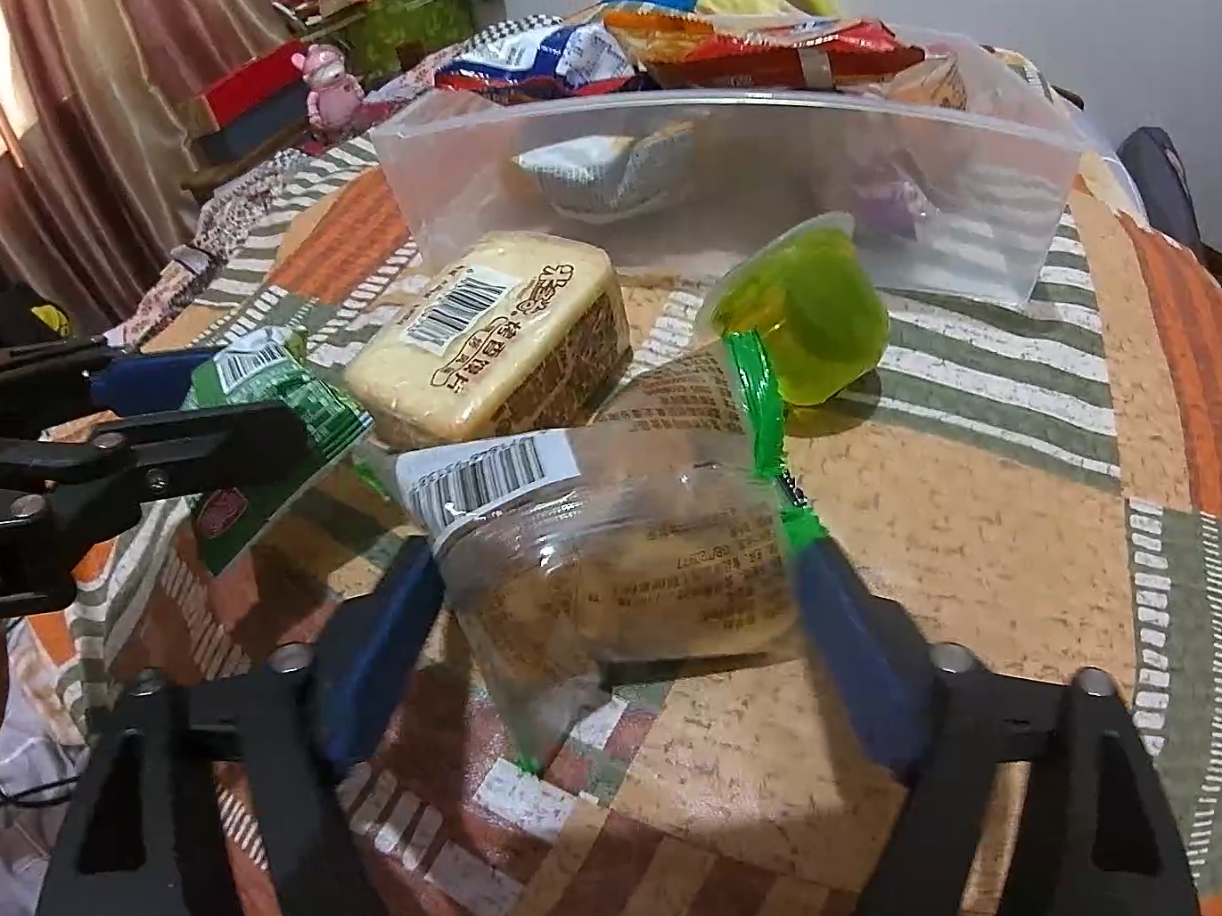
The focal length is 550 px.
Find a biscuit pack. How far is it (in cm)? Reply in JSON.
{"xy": [491, 335], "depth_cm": 14.1}
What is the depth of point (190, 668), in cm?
12.4
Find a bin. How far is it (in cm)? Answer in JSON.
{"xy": [723, 192], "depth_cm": 17.0}
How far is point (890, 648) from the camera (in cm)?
7.0
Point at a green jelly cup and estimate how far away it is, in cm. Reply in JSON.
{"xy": [812, 317], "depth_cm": 12.5}
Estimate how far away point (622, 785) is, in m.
0.094
